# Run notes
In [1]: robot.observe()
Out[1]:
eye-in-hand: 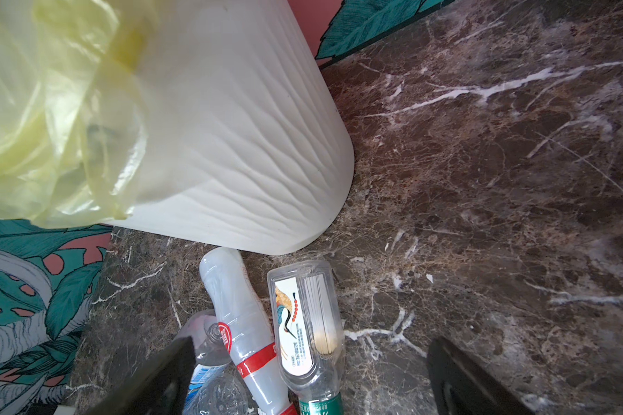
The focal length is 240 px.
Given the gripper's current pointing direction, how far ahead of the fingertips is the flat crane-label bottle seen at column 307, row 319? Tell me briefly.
8.7 cm or so.
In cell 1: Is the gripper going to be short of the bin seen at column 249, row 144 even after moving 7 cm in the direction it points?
Yes.
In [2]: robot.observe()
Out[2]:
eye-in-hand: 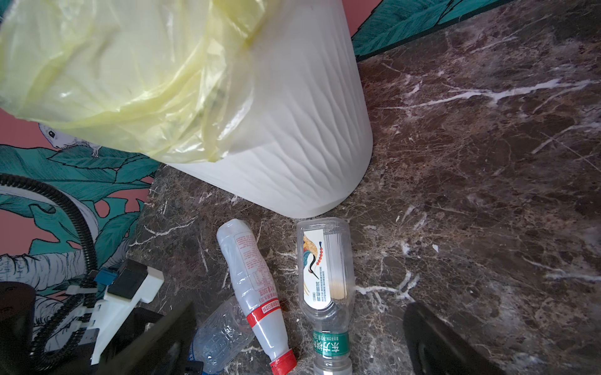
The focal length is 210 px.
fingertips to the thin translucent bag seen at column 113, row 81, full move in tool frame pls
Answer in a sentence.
Travel 9.3 cm left, 8.7 cm up and 5.4 cm forward.
